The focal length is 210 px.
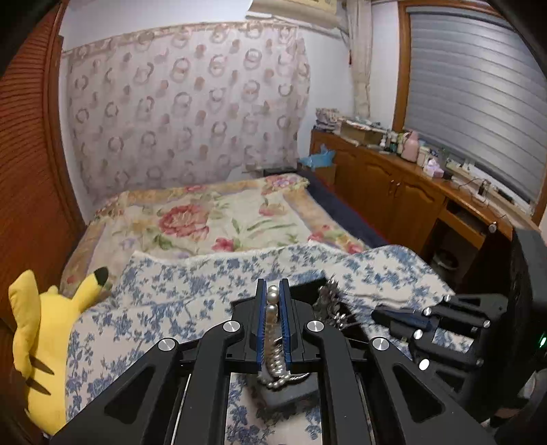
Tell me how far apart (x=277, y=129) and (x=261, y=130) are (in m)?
0.166

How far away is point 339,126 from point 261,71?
35.50 inches

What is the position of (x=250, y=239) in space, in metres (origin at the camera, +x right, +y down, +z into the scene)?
(-0.093, 0.026, 0.874)

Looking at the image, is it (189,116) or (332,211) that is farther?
(189,116)

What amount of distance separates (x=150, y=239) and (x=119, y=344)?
0.699 m

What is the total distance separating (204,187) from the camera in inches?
49.17

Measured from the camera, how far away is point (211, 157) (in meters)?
1.824

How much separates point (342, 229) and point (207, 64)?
5.619 ft

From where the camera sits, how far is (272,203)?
112.1 cm

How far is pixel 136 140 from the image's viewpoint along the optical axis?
142.7cm

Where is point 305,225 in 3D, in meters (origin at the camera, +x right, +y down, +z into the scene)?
(0.147, -0.034, 0.968)

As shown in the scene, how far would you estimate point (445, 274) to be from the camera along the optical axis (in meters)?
1.152

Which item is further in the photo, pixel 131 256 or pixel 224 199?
pixel 224 199

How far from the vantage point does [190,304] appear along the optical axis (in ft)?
0.927

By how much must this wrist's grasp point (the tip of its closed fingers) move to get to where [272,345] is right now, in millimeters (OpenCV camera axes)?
(-1, 92, 84)

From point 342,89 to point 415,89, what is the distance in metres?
0.855

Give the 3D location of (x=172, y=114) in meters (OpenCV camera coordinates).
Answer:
(-0.866, -1.015, 1.451)

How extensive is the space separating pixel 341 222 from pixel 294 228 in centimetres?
25.1

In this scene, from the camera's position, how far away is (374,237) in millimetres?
907

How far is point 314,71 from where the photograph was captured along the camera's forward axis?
1.647 m

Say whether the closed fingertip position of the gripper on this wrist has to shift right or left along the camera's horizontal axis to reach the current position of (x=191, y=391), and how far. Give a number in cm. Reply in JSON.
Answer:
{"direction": "left", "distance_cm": 2.4}

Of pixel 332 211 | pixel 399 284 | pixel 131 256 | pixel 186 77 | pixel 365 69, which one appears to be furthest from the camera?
pixel 365 69

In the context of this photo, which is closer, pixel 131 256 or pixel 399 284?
pixel 399 284

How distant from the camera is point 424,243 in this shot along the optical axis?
1.140 m

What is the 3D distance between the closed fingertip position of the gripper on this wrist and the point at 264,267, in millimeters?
581

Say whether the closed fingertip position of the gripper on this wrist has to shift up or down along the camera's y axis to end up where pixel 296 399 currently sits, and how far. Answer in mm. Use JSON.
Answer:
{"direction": "down", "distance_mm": 153}

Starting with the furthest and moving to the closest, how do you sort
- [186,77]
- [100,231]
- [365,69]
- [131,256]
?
[365,69]
[186,77]
[100,231]
[131,256]
